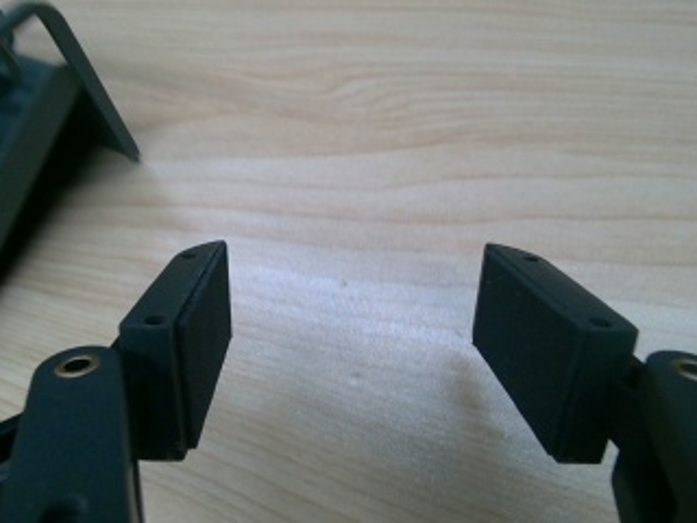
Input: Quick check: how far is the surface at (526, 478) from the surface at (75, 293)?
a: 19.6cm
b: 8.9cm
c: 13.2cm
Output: c
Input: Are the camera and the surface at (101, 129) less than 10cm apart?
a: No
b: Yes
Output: a
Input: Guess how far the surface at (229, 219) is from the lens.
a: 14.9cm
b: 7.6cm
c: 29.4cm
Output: a
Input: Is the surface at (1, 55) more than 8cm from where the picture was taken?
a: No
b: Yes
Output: b
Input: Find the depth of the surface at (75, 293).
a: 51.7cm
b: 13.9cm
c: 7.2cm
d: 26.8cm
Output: b
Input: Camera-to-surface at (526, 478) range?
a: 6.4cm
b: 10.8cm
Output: b
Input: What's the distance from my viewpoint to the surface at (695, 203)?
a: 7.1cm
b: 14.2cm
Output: b
